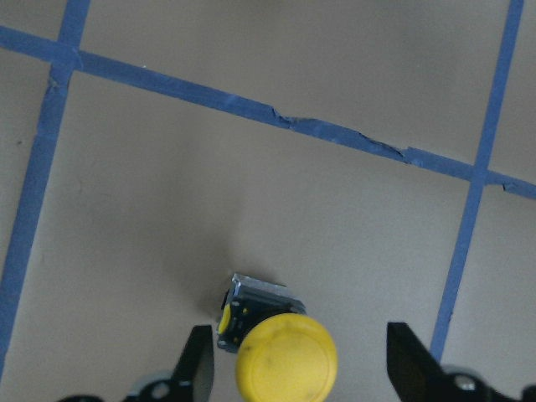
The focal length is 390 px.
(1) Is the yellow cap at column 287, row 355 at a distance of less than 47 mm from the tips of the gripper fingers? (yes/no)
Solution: Yes.
